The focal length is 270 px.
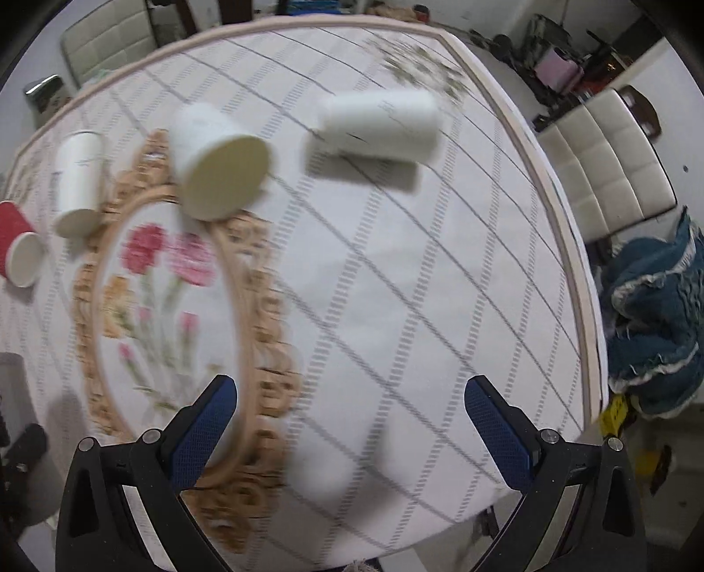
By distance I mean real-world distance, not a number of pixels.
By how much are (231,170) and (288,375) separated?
0.14m

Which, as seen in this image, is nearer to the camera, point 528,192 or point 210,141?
point 210,141

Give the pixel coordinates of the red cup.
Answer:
(16, 244)

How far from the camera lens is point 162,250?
0.18 meters

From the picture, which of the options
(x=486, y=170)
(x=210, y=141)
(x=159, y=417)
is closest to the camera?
(x=210, y=141)

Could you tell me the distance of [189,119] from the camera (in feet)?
0.47

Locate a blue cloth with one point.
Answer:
[658, 326]

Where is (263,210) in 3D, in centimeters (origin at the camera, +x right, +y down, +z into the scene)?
(-6.8, -5.9, 19.9)

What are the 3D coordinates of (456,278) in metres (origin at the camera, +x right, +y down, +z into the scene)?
(0.087, -0.007, 0.215)

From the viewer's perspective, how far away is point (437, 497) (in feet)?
0.58

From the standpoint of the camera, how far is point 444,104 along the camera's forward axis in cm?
26.0

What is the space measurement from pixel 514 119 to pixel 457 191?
20.6 cm

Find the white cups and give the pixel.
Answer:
(80, 184)

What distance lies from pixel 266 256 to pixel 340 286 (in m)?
0.06

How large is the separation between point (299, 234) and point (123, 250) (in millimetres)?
159

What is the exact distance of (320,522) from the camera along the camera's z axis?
0.517ft

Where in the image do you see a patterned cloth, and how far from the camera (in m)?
[397,286], 0.205 m

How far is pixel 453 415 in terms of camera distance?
0.631ft

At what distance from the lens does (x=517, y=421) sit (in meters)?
0.07

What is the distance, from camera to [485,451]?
19.0 centimetres

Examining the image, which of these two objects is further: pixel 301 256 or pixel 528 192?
pixel 528 192
